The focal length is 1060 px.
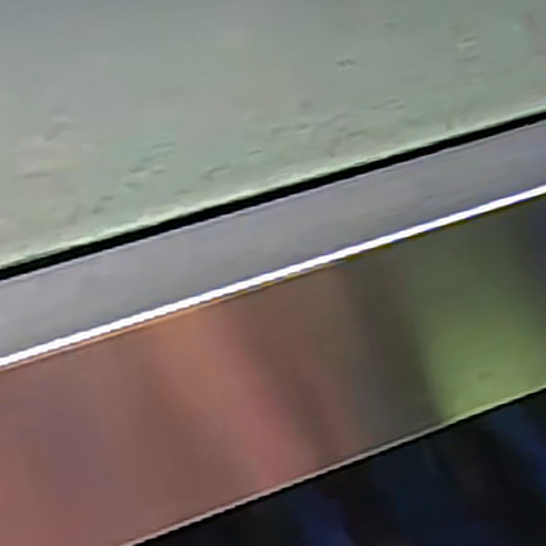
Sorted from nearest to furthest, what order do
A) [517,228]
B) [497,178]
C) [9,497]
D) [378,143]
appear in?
[497,178]
[378,143]
[9,497]
[517,228]

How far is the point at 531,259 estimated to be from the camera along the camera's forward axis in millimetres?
814

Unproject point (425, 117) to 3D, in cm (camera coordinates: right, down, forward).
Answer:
(6.1, -6.2, 41.6)

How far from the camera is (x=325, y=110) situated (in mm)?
431

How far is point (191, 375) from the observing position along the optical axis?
2.566 feet

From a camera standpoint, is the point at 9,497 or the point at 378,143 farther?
the point at 9,497

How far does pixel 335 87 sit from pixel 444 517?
0.501 m

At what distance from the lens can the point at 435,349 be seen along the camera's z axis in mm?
841

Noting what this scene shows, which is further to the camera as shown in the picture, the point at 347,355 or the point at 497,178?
the point at 347,355

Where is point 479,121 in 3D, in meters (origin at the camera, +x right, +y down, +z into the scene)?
(0.081, -0.059, 0.406)

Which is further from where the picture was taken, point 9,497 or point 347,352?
point 347,352

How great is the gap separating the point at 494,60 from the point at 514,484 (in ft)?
1.568

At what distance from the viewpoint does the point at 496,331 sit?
82.9 centimetres

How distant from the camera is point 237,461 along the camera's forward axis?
0.807 m

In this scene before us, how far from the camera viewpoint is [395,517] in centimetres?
85.7

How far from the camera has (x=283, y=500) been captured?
2.788 ft

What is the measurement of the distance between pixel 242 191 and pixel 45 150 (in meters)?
0.088

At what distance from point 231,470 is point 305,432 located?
0.074m

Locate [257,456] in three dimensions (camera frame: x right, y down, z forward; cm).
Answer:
(-1.1, 14.0, 81.6)

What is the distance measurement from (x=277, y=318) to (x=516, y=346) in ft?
0.623

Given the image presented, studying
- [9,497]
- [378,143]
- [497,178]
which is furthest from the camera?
[9,497]

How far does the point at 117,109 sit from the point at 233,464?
415 millimetres

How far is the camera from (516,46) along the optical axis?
1.517 ft
